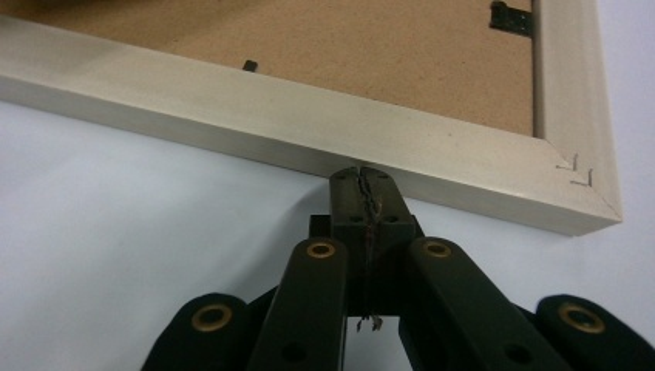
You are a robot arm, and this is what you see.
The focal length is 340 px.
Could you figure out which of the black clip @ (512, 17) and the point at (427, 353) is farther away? The black clip @ (512, 17)
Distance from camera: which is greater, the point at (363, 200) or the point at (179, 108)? The point at (179, 108)
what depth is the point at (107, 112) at 13.5 centimeters
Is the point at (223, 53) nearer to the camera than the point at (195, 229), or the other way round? The point at (195, 229)
